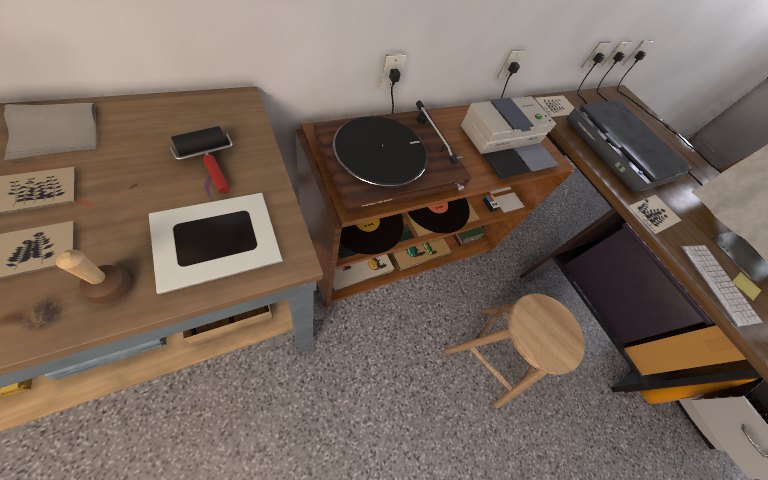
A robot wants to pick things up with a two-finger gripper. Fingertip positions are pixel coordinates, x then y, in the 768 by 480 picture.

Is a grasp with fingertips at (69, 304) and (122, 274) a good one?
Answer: No

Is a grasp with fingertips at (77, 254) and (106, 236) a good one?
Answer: No

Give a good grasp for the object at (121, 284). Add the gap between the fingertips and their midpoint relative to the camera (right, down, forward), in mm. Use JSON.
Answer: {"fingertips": [[63, 280], [98, 254]], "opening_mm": 53, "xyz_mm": [-461, 41, 475]}

